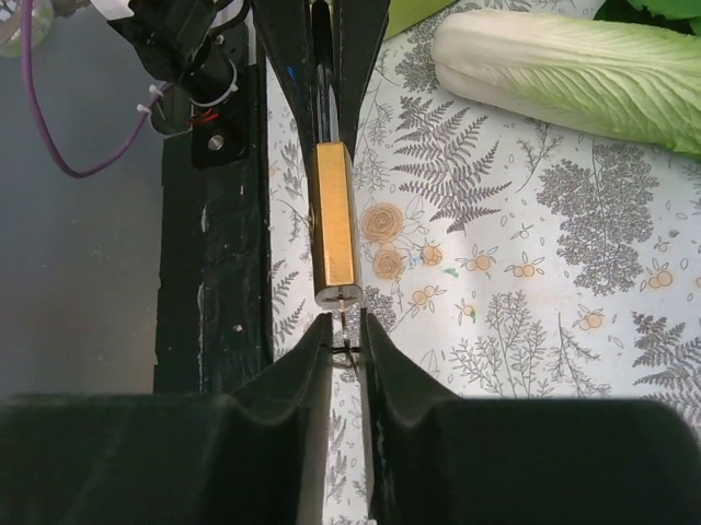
**how far away is the point at [141, 319] from the camera in this shot
(in cm) Digits only.**
45.2

**Tell me how far into the scene the point at [336, 32] sits, measured from the camera. (in cm) Digits only.**
13.8

**What is the distance between the camera and the point at [413, 47]? (in cm) Digits only.**
44.7

**Which is the far one, the point at [462, 370] or the point at [135, 249]?**
point at [135, 249]

**Let me know the depth of the point at [450, 365]. (in cm) Digits only.**
34.8

**What's the distance from my viewpoint to the point at [609, 185]? (in cm) Digits only.**
35.1

